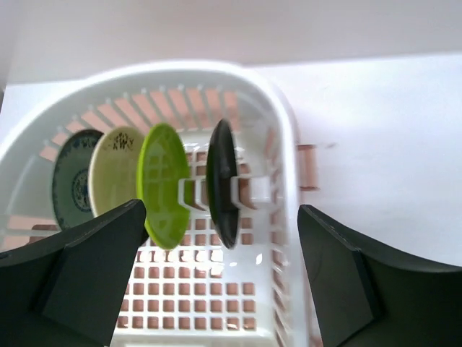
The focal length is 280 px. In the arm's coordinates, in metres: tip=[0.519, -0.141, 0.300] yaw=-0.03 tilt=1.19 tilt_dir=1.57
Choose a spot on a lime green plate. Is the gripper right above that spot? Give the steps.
Lime green plate: pixel (162, 162)
Where the gripper would land: (240, 243)
Gap right in the picture ≈ -0.087 m
Gap up in the picture ≈ 0.084 m
Picture right, in the arm's axes = (cos(yaw), sin(yaw)) = (cos(-0.03), sin(-0.03)) = (1.000, -0.030)
Picture up, in the arm's axes = (-sin(yaw), cos(yaw)) = (0.030, 1.000)
Move = gap right × picture right + gap up × picture up = -0.087 × (1.000, -0.030) + 0.084 × (0.030, 1.000) = (-0.084, 0.087) m
New position = tip + move = (0.519, -0.141) + (-0.084, 0.087) = (0.435, -0.054) m
Length of the move = √((-0.084)² + 0.087²) = 0.121 m
Lined up (within 0.02 m)? 0.121 ≥ 0.02, so no
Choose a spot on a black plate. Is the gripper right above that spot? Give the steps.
Black plate: pixel (221, 166)
Where the gripper would land: (240, 243)
Gap right in the picture ≈ -0.013 m
Gap up in the picture ≈ 0.065 m
Picture right, in the arm's axes = (cos(yaw), sin(yaw)) = (cos(-0.03), sin(-0.03)) = (1.000, -0.030)
Picture up, in the arm's axes = (-sin(yaw), cos(yaw)) = (0.030, 1.000)
Move = gap right × picture right + gap up × picture up = -0.013 × (1.000, -0.030) + 0.065 × (0.030, 1.000) = (-0.011, 0.065) m
New position = tip + move = (0.519, -0.141) + (-0.011, 0.065) = (0.508, -0.076) m
Length of the move = √((-0.011)² + 0.065²) = 0.066 m
Lined up (within 0.02 m)? 0.066 ≥ 0.02, so no
